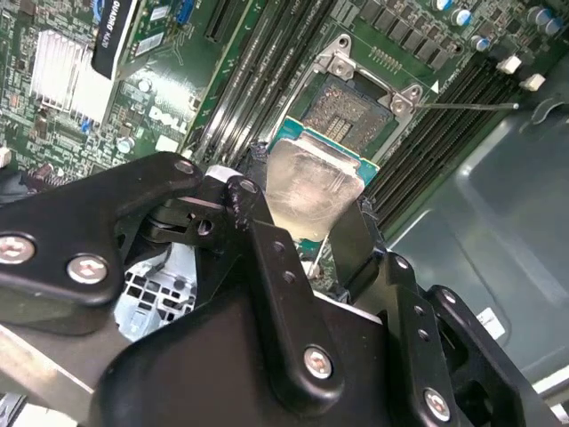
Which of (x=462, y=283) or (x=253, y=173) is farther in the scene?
(x=462, y=283)

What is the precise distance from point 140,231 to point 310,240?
84 mm

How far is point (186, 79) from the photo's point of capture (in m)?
0.22

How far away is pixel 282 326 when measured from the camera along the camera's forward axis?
6.5 centimetres

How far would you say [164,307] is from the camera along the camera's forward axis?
31.1 centimetres

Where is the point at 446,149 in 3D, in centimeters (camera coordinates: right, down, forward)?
(11.3, -4.3, 24.2)

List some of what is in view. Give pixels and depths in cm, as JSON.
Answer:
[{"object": "thin locking lever", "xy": [466, 107], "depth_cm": 22.3}, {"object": "cpu", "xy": [307, 189], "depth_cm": 14.6}]

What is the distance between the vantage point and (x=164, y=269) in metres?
0.32

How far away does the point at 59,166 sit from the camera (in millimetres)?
252

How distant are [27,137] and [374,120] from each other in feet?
0.78

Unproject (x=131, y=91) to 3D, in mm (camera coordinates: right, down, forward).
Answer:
(-96, -77, 222)

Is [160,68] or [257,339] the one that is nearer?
[257,339]

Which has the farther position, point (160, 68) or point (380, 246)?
point (160, 68)

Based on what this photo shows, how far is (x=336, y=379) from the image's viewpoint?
2.42 inches

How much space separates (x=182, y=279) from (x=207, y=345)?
0.29 meters

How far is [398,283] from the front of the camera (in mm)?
106

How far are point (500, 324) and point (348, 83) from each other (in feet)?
0.52

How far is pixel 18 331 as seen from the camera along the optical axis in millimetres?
55
